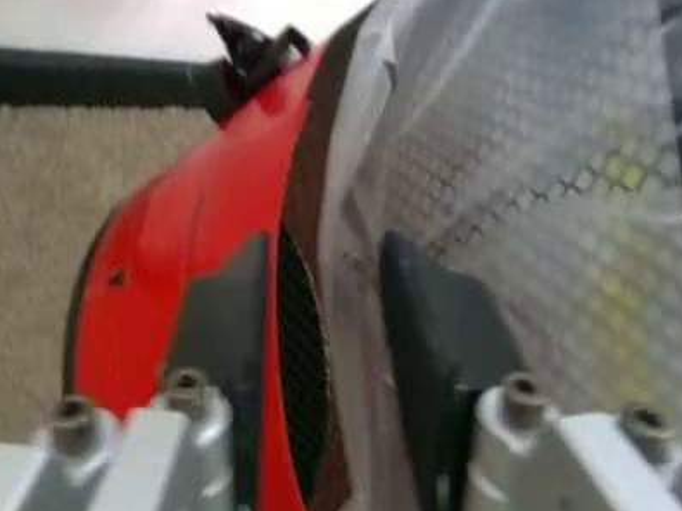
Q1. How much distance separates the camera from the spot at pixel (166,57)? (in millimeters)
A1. The camera is 533 millimeters from the spot at pixel (166,57).

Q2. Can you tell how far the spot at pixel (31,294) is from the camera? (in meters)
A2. Looks like 0.426 meters.

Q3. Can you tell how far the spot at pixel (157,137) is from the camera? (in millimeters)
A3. The spot at pixel (157,137) sits about 557 millimeters away.

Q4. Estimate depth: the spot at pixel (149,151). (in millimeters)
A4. I'd estimate 545 millimeters.

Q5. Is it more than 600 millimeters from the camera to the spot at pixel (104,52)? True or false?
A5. false

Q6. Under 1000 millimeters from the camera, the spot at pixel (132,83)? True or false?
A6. true

